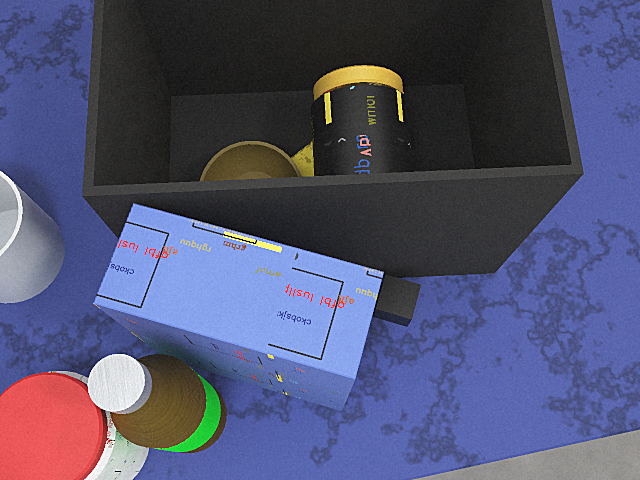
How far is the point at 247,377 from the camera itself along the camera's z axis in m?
0.545

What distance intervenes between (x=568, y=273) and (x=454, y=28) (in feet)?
0.788

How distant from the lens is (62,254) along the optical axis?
62.4 cm

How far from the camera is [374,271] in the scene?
1.328ft

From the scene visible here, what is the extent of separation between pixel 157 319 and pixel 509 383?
13.11 inches

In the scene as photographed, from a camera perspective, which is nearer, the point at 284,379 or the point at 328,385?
the point at 328,385

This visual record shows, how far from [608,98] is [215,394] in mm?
471

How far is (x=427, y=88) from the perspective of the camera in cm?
68.2

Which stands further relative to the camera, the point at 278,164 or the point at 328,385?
the point at 278,164

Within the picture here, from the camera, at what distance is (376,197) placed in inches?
17.18

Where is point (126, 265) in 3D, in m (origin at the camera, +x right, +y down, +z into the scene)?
(-0.113, 0.015, 0.405)

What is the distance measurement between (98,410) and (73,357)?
155 mm

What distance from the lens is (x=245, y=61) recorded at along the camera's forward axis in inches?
24.72

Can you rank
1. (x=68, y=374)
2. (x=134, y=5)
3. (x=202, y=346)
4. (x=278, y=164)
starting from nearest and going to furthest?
(x=202, y=346) < (x=68, y=374) < (x=134, y=5) < (x=278, y=164)

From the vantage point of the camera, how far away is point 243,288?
401mm

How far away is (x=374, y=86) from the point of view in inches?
21.60

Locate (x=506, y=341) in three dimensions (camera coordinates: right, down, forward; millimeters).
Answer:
(163, 89, 606)
